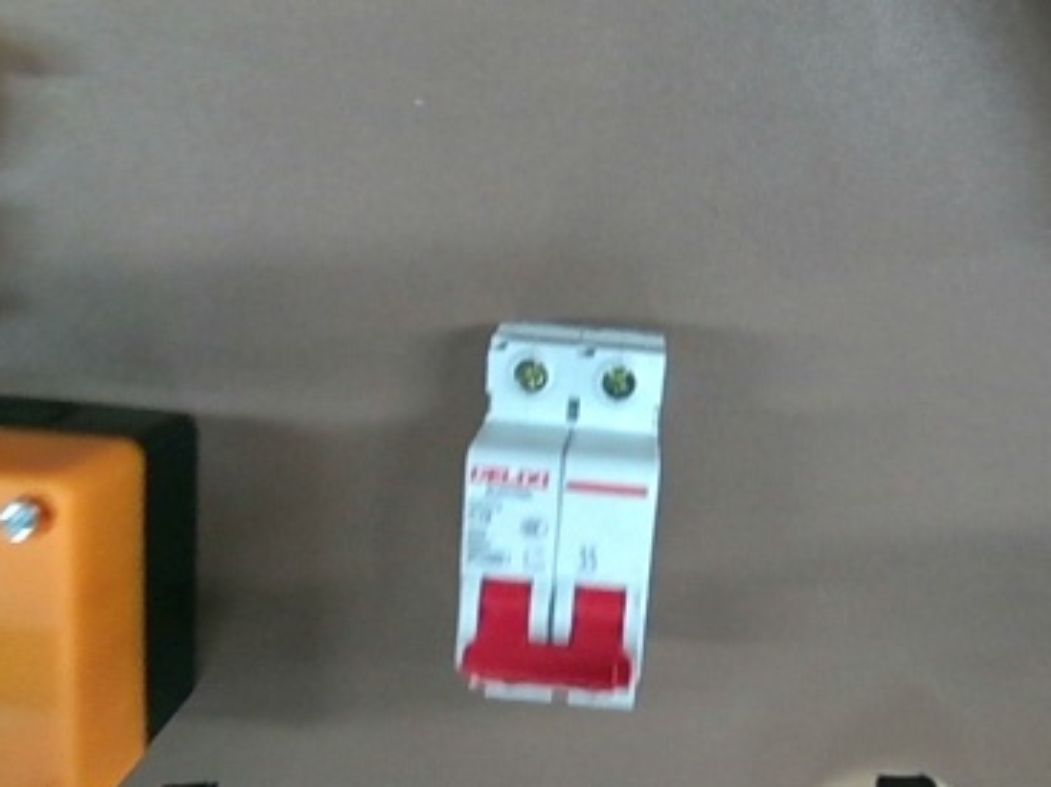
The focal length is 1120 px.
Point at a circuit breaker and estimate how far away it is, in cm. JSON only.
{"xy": [555, 518], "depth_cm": 20.7}
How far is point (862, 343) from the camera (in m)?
0.263
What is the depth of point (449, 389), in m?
0.269
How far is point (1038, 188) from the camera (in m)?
0.254
